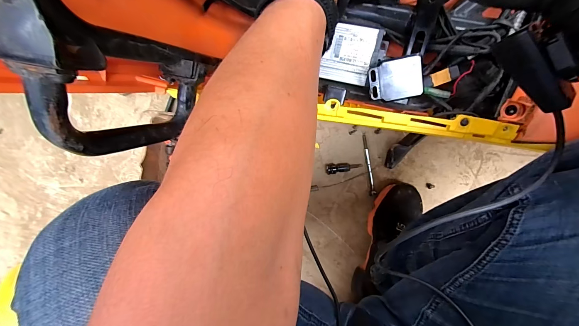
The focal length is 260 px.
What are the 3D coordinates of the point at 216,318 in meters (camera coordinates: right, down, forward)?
(-0.021, 0.044, 0.073)

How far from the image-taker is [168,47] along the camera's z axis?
0.23 m

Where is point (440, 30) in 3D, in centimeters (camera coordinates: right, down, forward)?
(18.4, -16.2, 31.6)

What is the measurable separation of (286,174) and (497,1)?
207 mm

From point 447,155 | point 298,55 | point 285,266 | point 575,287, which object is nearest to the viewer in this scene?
point 285,266

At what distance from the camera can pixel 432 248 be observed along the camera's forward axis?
365 mm

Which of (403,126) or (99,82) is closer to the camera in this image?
(99,82)

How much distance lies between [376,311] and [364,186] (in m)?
0.27

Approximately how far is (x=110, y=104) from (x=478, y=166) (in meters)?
0.81

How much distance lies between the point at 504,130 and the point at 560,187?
0.12 m

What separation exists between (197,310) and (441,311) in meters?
0.31

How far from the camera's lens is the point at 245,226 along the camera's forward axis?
0.277 feet

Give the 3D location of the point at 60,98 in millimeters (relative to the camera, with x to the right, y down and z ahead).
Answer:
(-136, -38, 153)

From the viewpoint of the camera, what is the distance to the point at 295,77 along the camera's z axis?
132 mm

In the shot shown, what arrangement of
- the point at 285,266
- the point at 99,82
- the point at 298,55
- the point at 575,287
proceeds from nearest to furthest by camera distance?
the point at 285,266
the point at 298,55
the point at 575,287
the point at 99,82

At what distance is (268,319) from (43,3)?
183 millimetres

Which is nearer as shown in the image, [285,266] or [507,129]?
[285,266]

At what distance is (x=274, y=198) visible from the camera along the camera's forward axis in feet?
0.32

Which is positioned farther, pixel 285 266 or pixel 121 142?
pixel 121 142

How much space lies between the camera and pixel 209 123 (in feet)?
0.33

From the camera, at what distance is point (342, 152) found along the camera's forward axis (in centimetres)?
57.0

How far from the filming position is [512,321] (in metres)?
0.23

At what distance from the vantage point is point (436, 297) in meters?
0.29
